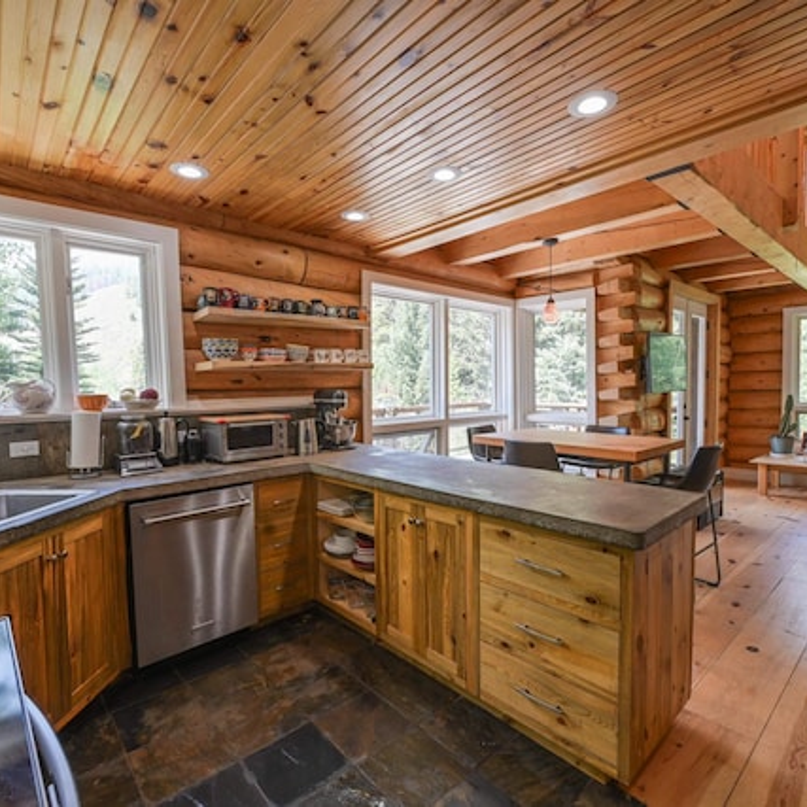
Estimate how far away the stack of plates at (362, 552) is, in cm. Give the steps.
Edge pixels: (363, 533), (363, 570)
Real span ≈ 18.6 cm
Apparent span = 570 − 533 = 37 px
Focal length ≈ 490 px
Distance from the camera = focal length × real span ÷ apparent span = 490 × 18.6 ÷ 37 = 246.3 cm
